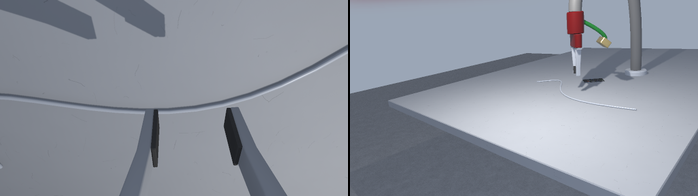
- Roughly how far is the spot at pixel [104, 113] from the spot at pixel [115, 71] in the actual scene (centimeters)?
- 5.1 cm
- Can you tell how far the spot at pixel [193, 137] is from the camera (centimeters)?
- 24.9 cm
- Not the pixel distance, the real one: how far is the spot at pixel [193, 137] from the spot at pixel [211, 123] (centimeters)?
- 2.7 cm
